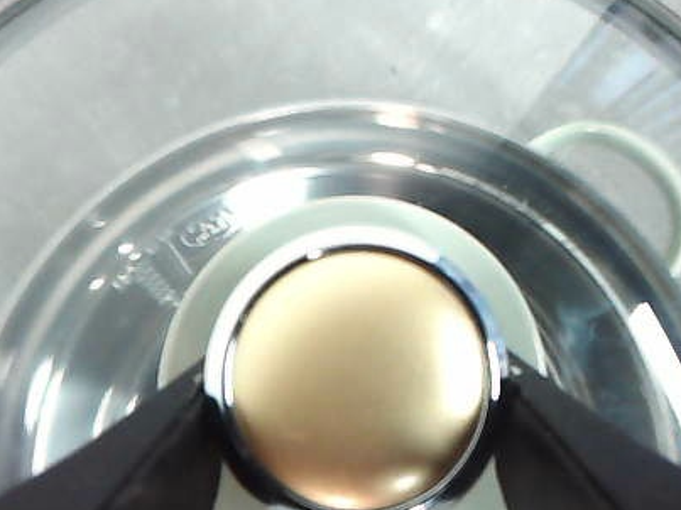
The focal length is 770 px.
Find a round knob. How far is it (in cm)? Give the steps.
Location: (362, 379)
Endpoints: (231, 366), (485, 397)
Size in the image = √((485 - 231)² + (397 - 366)²) = 256 px
Real size ≈ 3.6 cm
Depth = focal length · real size / size in the image = 770 · 3.6 / 256 = 10.8 cm
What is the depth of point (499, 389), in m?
0.114
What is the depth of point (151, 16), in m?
0.409
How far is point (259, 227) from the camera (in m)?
0.130
